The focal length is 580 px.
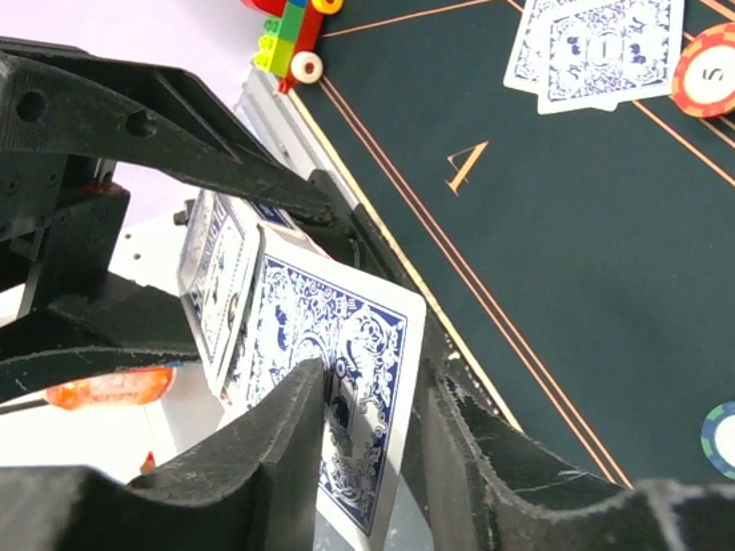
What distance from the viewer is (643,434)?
312mm

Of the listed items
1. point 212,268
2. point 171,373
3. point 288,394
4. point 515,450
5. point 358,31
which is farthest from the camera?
point 171,373

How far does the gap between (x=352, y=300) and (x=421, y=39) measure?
1.232 feet

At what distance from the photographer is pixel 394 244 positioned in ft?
1.571

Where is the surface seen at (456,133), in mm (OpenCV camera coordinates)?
(65, -104, 429)

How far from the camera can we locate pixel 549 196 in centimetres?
36.5

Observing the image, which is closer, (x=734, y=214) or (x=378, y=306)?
(x=378, y=306)

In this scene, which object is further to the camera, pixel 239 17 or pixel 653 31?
pixel 239 17

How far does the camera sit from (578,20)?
352 mm

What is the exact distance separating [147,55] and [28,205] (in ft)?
1.596

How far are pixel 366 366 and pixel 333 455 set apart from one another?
2.6 cm

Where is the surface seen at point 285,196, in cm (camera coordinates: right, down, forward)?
(-2.9, -2.8, 21.0)

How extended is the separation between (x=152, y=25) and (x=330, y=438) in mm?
565

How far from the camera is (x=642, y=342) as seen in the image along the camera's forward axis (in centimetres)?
31.5

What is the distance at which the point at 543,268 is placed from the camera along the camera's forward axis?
36.7cm

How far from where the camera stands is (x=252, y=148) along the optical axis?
227mm

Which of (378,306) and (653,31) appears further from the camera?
(653,31)

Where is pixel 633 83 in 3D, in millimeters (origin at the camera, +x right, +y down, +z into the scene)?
(149, -108, 325)

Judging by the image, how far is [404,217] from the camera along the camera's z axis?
470 millimetres

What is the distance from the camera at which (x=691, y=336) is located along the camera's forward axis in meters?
0.296

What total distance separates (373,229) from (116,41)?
1.074 feet

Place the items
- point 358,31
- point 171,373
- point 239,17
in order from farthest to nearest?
point 171,373 → point 239,17 → point 358,31

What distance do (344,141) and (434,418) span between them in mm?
457
